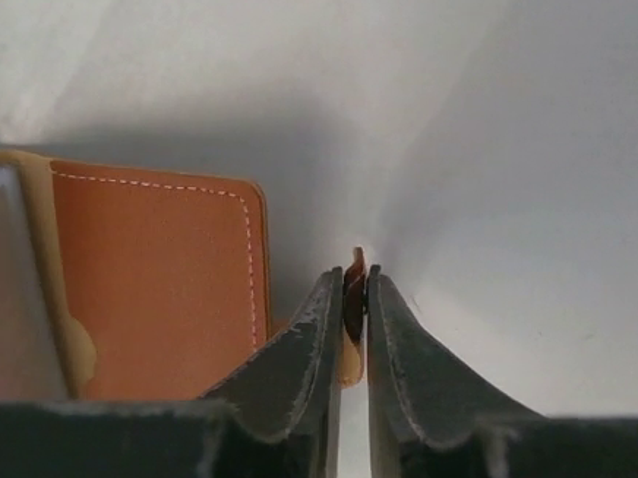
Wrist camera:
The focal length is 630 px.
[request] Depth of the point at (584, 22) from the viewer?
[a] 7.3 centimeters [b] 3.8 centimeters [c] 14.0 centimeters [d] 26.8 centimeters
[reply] c
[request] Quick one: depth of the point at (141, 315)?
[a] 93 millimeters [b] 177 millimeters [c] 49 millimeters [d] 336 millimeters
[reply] b
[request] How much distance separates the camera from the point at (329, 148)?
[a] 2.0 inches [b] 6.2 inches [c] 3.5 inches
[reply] b
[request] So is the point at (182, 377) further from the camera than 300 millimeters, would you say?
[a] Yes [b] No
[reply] b
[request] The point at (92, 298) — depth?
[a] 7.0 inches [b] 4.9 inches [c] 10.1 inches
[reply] a
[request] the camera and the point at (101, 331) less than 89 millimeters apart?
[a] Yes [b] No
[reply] b
